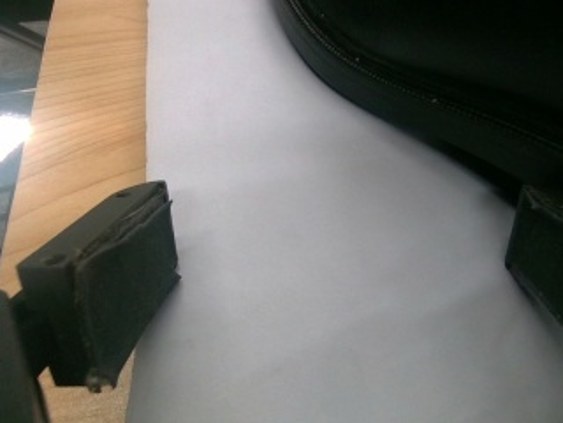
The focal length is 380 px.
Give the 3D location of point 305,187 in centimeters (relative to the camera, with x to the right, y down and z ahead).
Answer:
(0.7, -0.7, 10.6)

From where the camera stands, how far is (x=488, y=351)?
8.1cm

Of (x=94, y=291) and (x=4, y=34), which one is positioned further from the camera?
(x=4, y=34)

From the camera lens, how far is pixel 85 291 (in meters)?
0.065

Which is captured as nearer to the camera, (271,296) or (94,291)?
(94,291)

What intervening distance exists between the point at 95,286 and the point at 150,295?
0.058 ft

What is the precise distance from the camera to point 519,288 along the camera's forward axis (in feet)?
0.286

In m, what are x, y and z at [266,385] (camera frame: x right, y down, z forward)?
(-0.003, 0.036, 0.080)

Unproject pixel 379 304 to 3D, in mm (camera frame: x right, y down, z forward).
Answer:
(23, 22, 88)

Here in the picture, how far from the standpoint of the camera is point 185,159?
0.376 ft

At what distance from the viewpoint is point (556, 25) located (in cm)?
7.2

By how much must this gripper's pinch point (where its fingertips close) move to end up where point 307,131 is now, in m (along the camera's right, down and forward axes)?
(-0.012, -0.027, 0.009)

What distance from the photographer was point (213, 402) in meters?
0.079

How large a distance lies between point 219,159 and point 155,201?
30mm

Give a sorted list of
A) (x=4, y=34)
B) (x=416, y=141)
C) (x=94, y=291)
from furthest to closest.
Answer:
(x=4, y=34), (x=416, y=141), (x=94, y=291)

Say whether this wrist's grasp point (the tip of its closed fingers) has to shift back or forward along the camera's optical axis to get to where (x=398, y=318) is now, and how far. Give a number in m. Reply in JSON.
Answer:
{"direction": "back", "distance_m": 0.024}

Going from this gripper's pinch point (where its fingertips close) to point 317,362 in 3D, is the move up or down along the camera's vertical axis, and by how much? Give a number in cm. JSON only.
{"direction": "down", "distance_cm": 3.0}

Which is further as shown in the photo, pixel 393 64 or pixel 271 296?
pixel 393 64

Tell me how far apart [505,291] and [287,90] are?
0.092m

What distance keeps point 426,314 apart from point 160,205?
0.066m

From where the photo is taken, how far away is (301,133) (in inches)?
4.68

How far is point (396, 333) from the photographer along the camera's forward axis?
0.275ft

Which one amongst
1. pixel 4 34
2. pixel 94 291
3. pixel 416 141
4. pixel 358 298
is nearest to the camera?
pixel 94 291

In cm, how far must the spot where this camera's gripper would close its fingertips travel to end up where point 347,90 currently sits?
4.3

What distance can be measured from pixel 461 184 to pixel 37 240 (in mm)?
135

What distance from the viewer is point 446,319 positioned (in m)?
0.085

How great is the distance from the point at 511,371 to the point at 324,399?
0.041 m
